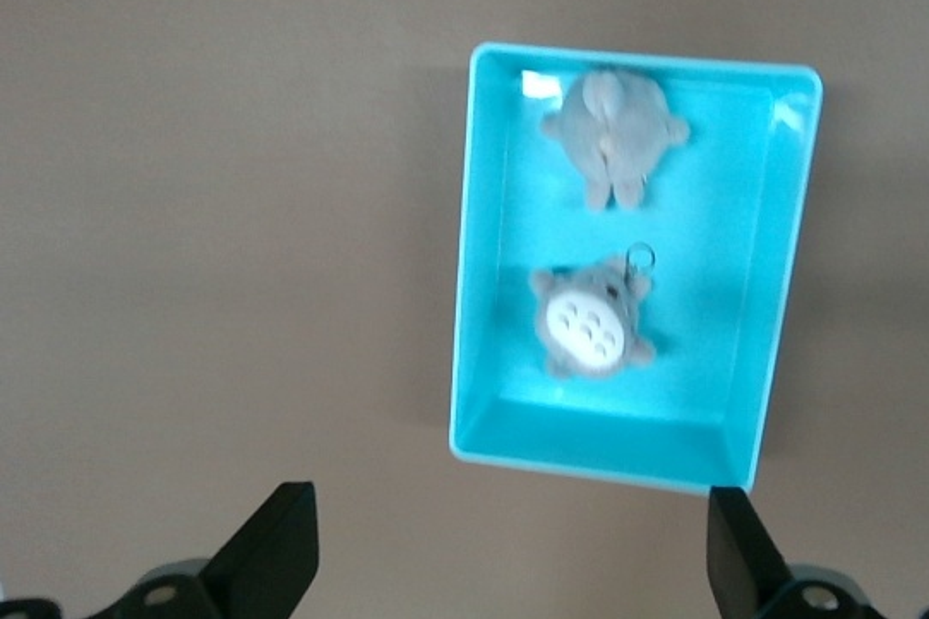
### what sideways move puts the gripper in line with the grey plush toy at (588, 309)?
Right by 3.7 centimeters.

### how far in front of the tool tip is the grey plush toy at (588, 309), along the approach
36.8 centimeters.

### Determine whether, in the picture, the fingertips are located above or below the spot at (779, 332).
Below.

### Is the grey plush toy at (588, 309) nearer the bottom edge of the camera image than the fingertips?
No.

